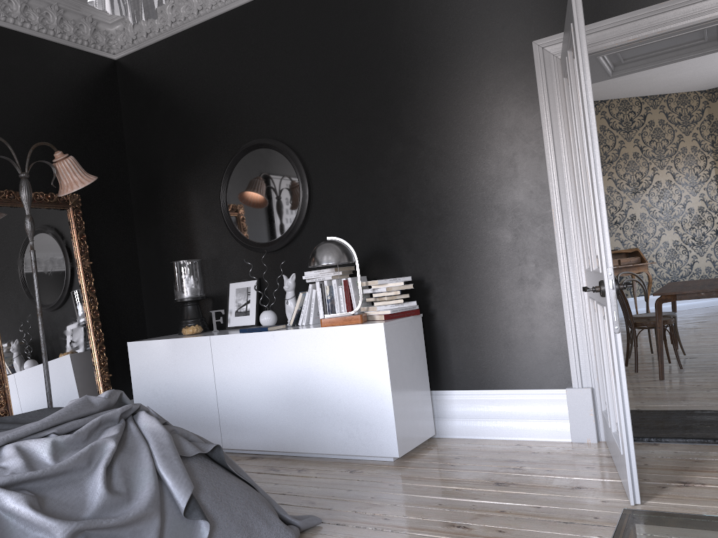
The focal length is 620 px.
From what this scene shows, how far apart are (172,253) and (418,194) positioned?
2.51m

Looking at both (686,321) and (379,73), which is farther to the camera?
(686,321)

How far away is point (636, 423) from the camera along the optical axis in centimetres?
406

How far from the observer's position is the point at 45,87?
5263mm

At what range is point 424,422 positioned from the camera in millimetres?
4187

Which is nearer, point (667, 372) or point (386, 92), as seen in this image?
point (386, 92)

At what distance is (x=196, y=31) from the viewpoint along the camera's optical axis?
5.37 m

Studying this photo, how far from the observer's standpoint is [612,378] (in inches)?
114

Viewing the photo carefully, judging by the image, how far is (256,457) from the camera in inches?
173

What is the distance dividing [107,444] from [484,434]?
259 cm

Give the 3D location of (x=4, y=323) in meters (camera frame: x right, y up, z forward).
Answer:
(-2.65, -0.31, 4.65)

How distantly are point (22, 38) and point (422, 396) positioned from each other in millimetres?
4350

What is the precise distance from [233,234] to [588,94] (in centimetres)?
321

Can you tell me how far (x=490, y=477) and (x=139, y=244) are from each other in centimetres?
400

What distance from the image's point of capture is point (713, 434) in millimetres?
3640

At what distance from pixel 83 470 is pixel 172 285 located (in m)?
3.54

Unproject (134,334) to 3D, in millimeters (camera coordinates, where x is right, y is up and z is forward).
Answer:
(-2089, -494, 5778)

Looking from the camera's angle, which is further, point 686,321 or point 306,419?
point 686,321

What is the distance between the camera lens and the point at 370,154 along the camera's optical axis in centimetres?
456

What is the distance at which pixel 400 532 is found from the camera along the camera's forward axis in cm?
282

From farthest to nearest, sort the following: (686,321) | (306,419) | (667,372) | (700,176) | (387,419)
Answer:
(700,176) → (686,321) → (667,372) → (306,419) → (387,419)

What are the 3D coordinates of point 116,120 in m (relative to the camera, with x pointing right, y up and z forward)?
(-2.29, 1.52, 5.85)

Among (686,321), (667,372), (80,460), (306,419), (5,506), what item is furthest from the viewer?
(686,321)
